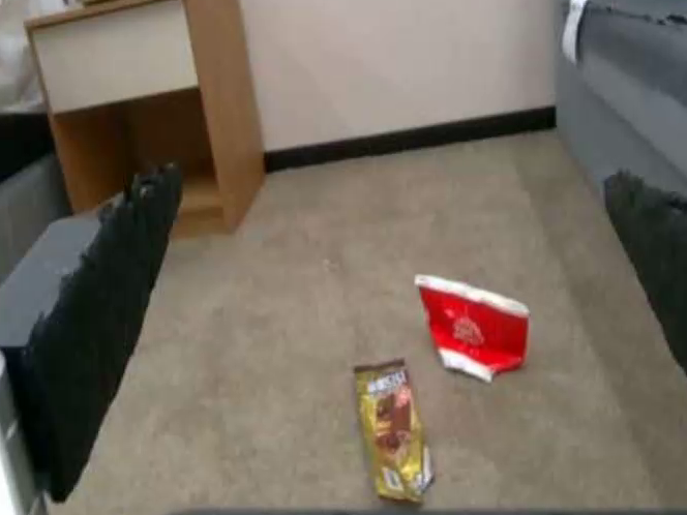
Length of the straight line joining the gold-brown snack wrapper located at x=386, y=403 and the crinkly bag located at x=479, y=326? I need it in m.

roughly 0.153 meters

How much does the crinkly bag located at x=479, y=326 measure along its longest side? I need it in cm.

around 14.4 centimeters

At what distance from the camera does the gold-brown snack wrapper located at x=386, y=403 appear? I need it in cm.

About 68.5 centimeters.

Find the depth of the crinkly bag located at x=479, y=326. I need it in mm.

It's roughly 703 millimeters from the lens.

